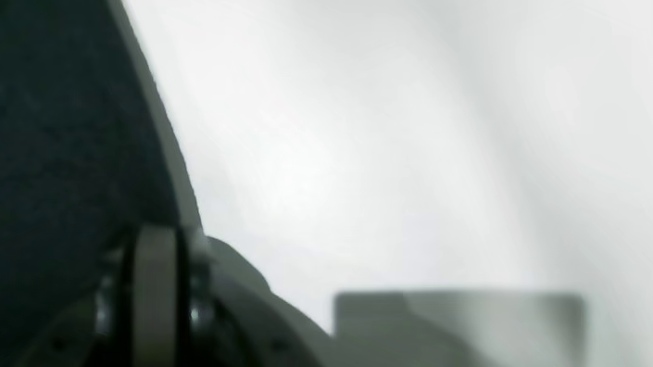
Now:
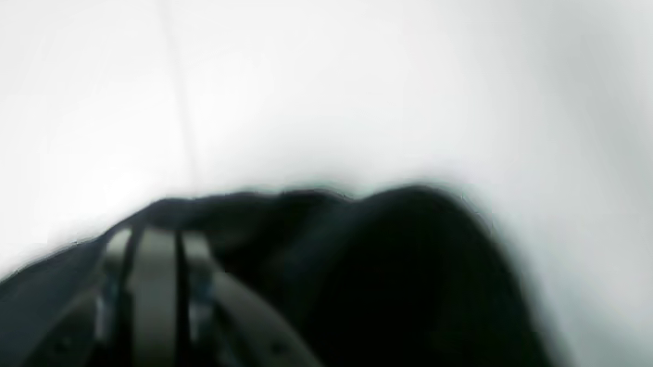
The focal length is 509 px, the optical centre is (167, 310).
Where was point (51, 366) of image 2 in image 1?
on the gripper
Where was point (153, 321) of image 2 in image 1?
moved
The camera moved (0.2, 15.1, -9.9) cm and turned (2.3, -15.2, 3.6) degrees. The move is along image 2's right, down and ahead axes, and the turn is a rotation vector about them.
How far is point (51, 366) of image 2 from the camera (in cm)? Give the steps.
Same point in image 1: it moves with the camera, so can't triangulate
Estimated depth ≈ 8.2 cm
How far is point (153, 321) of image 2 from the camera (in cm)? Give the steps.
Same point in image 1: it moved, so can't triangulate
Estimated depth ≈ 9.7 cm
